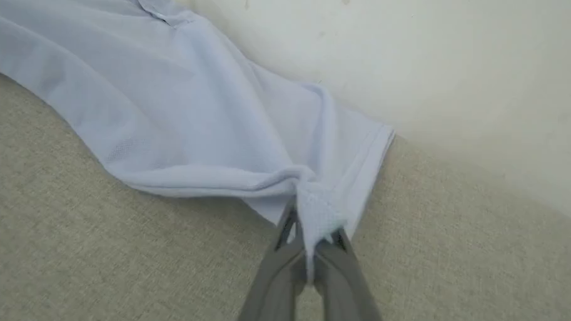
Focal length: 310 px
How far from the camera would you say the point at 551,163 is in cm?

34.3

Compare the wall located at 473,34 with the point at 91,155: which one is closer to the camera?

point at 91,155

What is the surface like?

It is a greyish-beige surface with a woven, fabric-like texture.

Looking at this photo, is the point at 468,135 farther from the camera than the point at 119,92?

yes

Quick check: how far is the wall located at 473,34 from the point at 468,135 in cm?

12.9

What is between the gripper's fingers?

A bunched-up part of the pale blue fabric is between the gripper's fingers.

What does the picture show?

A gripper is pinching a pale blue piece of fabric, possibly a garment, that lies on a greyish-beige surface.

